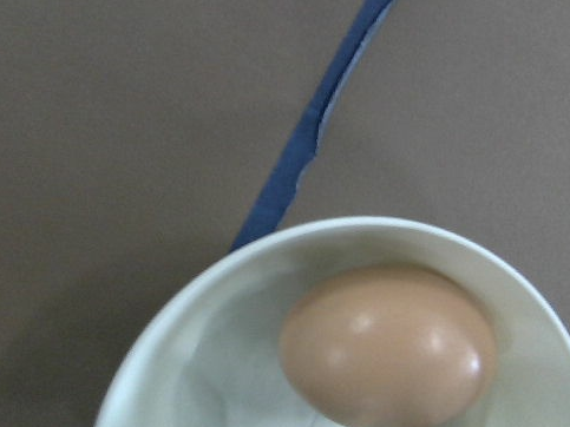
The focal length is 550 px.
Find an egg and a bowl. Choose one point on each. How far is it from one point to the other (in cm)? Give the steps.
Egg: pixel (386, 346), depth ≈ 13.8 cm
Bowl: pixel (200, 393), depth ≈ 15.7 cm
Difference across the image ≈ 5.4 cm
Depth difference = 15.7 - 13.8 = 1.9 cm
Straight-line distance = √(difference across the image² + depth difference²) = √(5.4² + 1.9²) = 5.7 cm
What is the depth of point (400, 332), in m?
0.14
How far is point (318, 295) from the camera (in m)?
0.15
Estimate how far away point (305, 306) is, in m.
0.15
